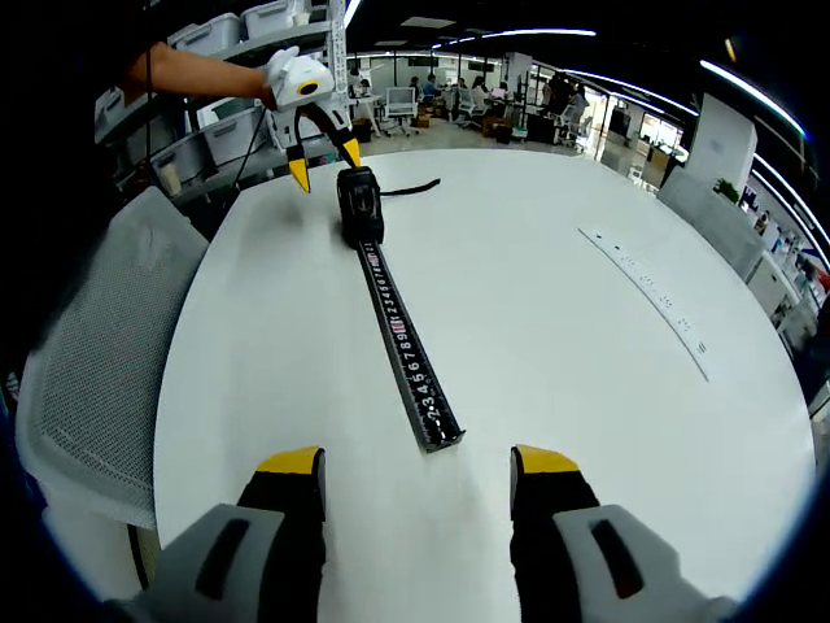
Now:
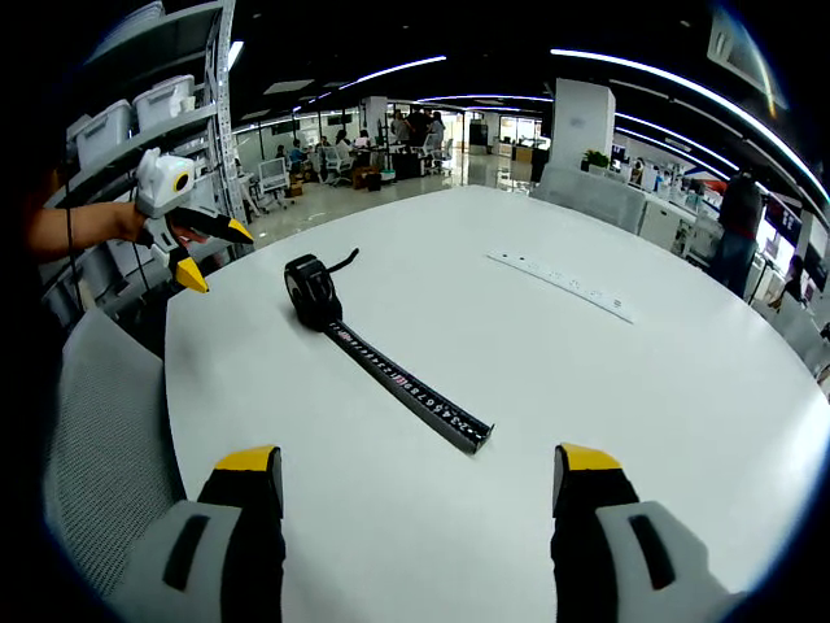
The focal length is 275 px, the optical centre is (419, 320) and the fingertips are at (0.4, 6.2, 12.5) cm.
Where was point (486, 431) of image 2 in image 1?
[454, 434]
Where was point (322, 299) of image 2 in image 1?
[361, 214]
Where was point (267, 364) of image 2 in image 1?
[290, 267]
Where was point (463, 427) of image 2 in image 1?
[432, 415]
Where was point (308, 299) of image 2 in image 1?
[348, 211]
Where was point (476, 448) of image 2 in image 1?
[432, 449]
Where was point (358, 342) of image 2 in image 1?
[382, 269]
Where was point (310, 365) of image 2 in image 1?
[326, 282]
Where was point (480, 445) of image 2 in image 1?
[439, 447]
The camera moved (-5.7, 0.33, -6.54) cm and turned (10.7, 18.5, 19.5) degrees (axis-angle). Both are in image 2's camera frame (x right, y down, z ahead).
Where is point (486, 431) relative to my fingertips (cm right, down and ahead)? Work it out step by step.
In image 1: (454, 434)
Lens distortion: small
Corrected for the turn = (454, 434) rotated by (-10.7, -18.5, -19.5) degrees = (414, 492)
Parallax in x = 414 - 486 = -72 px
Pixels from centre = 414 - 419 = -5 px
Depth = (focal length * move right - pixels from centre * move ahead) / parallax = (275 * (-5.7) - (-5) * (-6.54)) / (-72) = (-1567.5 - 32.7) / (-72) = -1600.2 / (-72) = 22.2 cm
Right of the camera ≈ 5.9 cm
Down from the camera ≈ 9.7 cm
Offset = (right, down, depth) - fingertips = (5.9, 9.7, 22.2) - (0.4, 6.2, 12.5) = (5.5, 3.5, 9.7) cm
Between the fingers? no
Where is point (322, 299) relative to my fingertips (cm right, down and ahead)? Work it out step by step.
In image 1: (361, 214)
Lens distortion: small
Corrected for the turn = (361, 214) rotated by (-10.7, -18.5, -19.5) degrees = (236, 301)
Parallax in x = 236 - 322 = -86 px
Pixels from centre = 236 - 419 = -183 px
Depth = (focal length * move right - pixels from centre * move ahead) / parallax = (275 * (-5.7) - (-183) * (-6.54)) / (-86) = (-1567.5 - 1196.82) / (-86) = -2764.32 / (-86) = 32.1 cm
Right of the camera ≈ -12.0 cm
Down from the camera ≈ -2.6 cm
Offset = (right, down, depth) - fingertips = (-12.0, -2.6, 32.1) - (0.4, 6.2, 12.5) = (-12.4, -8.8, 19.6) cm
Between the fingers? no
